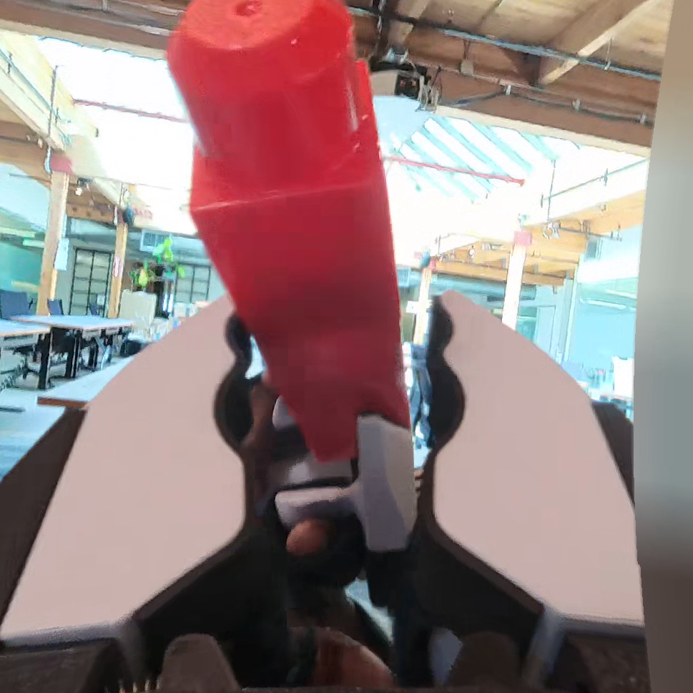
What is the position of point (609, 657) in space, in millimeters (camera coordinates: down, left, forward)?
(32, -27, 60)

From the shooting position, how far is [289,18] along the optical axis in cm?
7.3

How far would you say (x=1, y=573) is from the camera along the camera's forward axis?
68 millimetres

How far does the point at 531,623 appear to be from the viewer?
65mm

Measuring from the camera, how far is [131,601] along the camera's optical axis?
0.213ft

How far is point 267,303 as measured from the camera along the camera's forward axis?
0.110 metres

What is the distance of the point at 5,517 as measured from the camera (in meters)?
0.075

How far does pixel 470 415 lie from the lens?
90 millimetres

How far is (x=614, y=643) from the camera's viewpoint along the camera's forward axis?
6.2 cm

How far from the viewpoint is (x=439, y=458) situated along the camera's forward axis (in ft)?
0.270
